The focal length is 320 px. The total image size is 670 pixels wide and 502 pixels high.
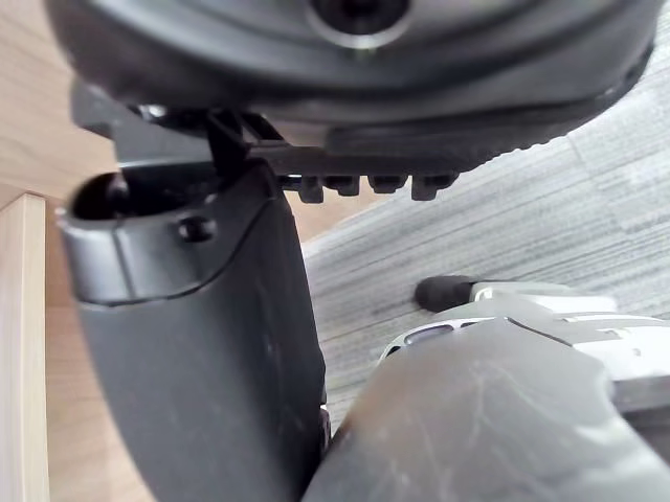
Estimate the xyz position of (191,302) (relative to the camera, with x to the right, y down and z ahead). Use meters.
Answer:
(-0.024, 0.007, 0.050)

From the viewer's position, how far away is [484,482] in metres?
0.042

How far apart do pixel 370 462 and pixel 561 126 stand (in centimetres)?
7.3

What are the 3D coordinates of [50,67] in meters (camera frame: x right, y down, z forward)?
(-0.239, -0.155, 0.256)

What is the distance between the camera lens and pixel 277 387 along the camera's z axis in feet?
0.200

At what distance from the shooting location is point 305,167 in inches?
3.23

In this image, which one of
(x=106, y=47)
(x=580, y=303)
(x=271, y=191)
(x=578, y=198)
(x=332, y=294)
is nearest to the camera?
(x=106, y=47)

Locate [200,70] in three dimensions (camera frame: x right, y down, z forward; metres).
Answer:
(-0.019, -0.024, 0.042)

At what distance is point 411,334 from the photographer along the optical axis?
113mm

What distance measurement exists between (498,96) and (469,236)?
57.0 centimetres

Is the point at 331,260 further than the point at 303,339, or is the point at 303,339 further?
the point at 331,260

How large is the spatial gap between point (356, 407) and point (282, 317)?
1.61 inches

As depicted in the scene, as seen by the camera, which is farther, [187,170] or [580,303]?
[580,303]

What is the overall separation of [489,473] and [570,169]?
62.7cm

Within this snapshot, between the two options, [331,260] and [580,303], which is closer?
[580,303]

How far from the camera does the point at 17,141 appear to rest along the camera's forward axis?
0.998 ft

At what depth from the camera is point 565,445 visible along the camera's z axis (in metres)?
0.039

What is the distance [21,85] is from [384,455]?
38.4cm

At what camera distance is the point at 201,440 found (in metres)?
0.057

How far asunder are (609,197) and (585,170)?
5.5 cm

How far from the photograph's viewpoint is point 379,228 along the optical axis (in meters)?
0.642

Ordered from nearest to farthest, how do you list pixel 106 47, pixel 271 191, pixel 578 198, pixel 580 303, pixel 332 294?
pixel 106 47 < pixel 271 191 < pixel 580 303 < pixel 578 198 < pixel 332 294

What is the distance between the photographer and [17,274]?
0.277m
